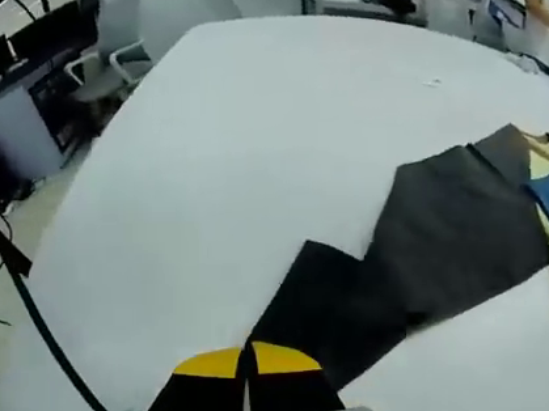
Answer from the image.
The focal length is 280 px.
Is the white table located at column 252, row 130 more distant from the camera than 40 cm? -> nope
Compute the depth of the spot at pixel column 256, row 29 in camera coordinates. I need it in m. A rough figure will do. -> 0.61 m
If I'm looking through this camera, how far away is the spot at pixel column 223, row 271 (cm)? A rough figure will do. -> 16 cm
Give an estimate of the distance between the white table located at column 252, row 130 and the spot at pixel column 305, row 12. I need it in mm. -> 2465 mm
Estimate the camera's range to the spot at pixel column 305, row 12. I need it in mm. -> 2050 mm
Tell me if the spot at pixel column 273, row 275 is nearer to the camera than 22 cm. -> yep
